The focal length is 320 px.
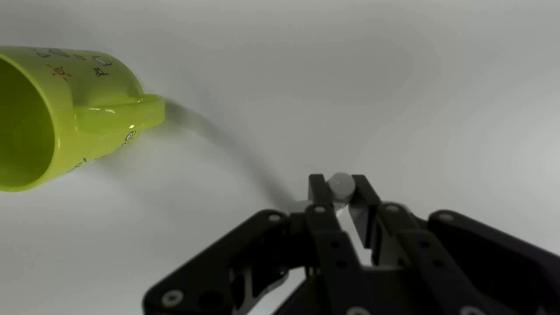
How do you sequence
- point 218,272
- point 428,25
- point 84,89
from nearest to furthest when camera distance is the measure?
point 218,272 → point 84,89 → point 428,25

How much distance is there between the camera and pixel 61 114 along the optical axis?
182 mm

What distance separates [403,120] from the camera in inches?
9.80

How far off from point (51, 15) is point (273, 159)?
0.214 m

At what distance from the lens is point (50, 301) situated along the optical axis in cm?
35.7

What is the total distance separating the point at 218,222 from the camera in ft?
0.978

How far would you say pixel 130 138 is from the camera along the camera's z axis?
260 mm

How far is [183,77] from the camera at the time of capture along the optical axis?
261mm

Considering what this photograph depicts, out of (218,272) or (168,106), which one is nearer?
(218,272)

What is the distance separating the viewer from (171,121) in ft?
0.899

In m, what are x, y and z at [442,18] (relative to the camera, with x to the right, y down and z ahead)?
(0.113, -0.098, 0.225)

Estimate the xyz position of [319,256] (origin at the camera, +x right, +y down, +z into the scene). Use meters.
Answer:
(0.011, 0.028, 0.093)

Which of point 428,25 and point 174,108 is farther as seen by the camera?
point 174,108

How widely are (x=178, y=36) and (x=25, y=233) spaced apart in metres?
0.266

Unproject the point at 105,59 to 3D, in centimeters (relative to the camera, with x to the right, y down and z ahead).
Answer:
(-13.6, -7.7, 24.9)

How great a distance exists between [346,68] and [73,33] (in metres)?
0.222

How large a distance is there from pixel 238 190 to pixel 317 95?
0.108m

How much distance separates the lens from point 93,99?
0.682ft

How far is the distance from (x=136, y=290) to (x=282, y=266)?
0.280 meters

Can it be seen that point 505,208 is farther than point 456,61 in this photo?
Yes

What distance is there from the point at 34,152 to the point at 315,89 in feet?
0.699

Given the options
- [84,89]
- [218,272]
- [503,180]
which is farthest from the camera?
[503,180]

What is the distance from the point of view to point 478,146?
0.812 feet
